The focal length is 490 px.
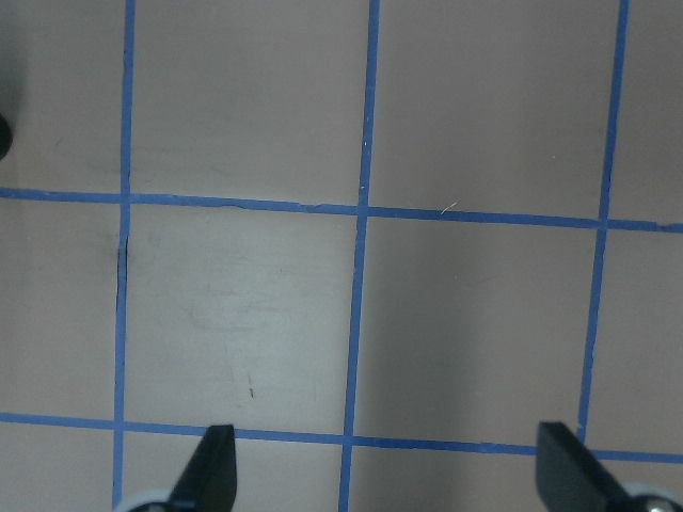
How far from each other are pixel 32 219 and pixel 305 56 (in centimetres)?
32.3

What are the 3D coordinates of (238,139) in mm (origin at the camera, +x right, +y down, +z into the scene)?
(-108, -116, 494)

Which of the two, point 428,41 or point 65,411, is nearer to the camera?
point 428,41

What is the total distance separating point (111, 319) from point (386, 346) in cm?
28.5

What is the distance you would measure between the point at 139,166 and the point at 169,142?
39 mm

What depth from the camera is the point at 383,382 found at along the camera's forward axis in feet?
1.671

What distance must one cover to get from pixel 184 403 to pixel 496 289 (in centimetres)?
34.4

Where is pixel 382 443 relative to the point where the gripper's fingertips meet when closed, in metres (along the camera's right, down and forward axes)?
(0.026, 0.138, 0.354)

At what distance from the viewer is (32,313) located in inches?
20.07

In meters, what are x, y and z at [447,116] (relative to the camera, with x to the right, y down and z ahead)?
(0.100, -0.137, 0.489)

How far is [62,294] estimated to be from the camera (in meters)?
0.508

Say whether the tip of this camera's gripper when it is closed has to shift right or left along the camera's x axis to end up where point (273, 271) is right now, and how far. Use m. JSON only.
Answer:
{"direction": "left", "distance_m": 0.086}

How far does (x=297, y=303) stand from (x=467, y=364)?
0.186 meters

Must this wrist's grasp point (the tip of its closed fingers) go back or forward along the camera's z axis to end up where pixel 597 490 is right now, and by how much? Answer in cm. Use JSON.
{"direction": "back", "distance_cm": 5.0}

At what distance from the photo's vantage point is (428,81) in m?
0.486

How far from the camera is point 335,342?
0.507 meters

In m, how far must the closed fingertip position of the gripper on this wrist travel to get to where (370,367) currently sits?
0.353

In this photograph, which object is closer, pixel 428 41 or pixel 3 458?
pixel 428 41

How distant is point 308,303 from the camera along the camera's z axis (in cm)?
50.5

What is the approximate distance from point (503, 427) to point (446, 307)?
0.455 ft

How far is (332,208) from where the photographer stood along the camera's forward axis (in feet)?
1.632

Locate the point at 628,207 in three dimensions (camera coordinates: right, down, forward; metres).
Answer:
(0.281, -0.048, 0.492)

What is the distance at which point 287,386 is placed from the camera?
512 mm

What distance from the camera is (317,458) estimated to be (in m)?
0.516

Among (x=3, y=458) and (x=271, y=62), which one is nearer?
(x=271, y=62)
